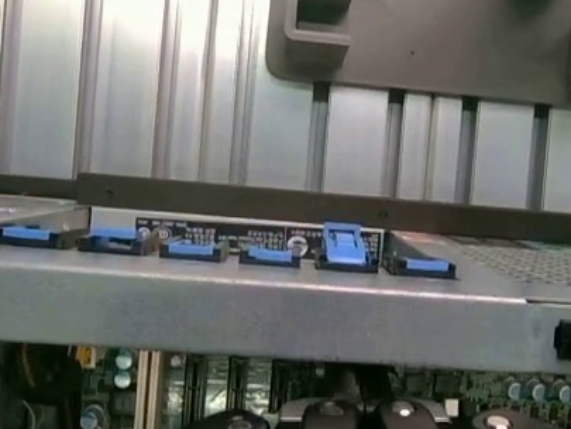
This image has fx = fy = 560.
Prompt: what depth is the point at <216, 282> at
Report lengths in millimeters.
Response: Somewhere near 122 millimetres.

Prompt: Please identify which of the point at <72, 267> and the point at <343, 27> is nearest the camera.
Response: The point at <72, 267>.

Prompt: Could you check which is nearer to the camera, the point at <255, 369> or the point at <223, 305>?
Response: I'd say the point at <223, 305>.

Prompt: In this image, is the point at <460, 243> over 100 millimetres away from the camera? Return a boolean.
Response: true

